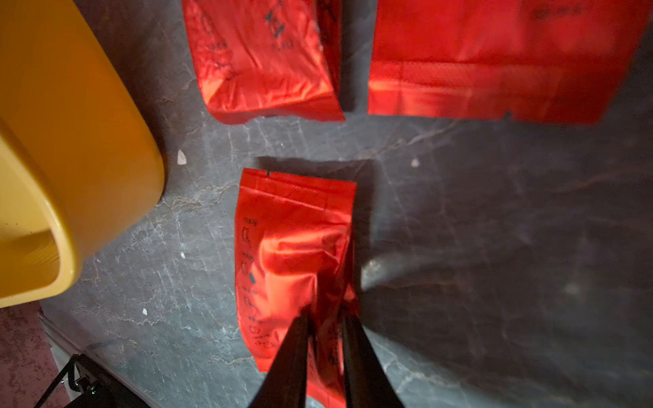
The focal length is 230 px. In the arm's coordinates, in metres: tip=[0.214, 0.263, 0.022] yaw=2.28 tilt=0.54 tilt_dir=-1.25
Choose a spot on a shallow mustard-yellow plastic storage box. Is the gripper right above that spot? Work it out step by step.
Shallow mustard-yellow plastic storage box: at (82, 165)
Going straight down, the gripper lands at: (324, 331)
Error right in the picture ≈ -0.096 m
Error up in the picture ≈ 0.062 m
Picture right, in the arm's axes = (cos(yaw), sin(yaw)) = (cos(2.28), sin(2.28)) = (-0.651, 0.759)
Picture up, in the arm's axes = (-sin(yaw), cos(yaw)) = (-0.759, -0.651)
Move = error right * picture right + error up * picture up = -0.096 * (-0.651, 0.759) + 0.062 * (-0.759, -0.651) = (0.015, -0.113) m
New position = tip + move = (0.214, 0.263) + (0.015, -0.113) = (0.229, 0.150) m
Length of the move = sqrt(0.015^2 + (-0.113)^2) = 0.114 m
Lined up (within 0.02 m)? 0.114 >= 0.02, so no
